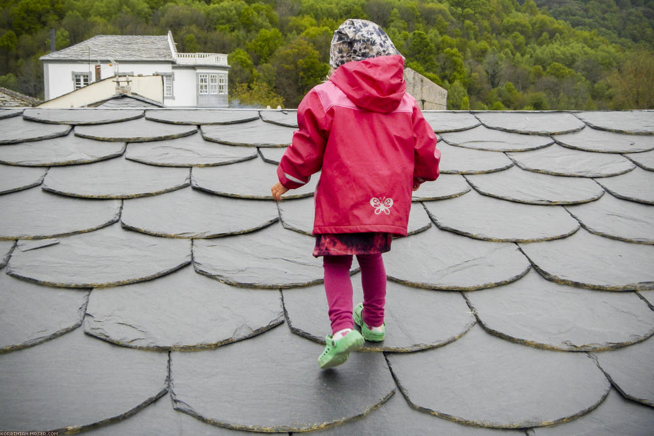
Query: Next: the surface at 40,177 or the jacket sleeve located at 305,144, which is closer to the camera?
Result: jacket sleeve located at 305,144
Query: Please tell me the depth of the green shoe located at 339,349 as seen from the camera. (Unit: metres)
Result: 2.02
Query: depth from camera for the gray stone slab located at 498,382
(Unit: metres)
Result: 2.02
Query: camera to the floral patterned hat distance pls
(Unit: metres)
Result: 2.29
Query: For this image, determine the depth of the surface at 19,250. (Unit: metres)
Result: 2.27
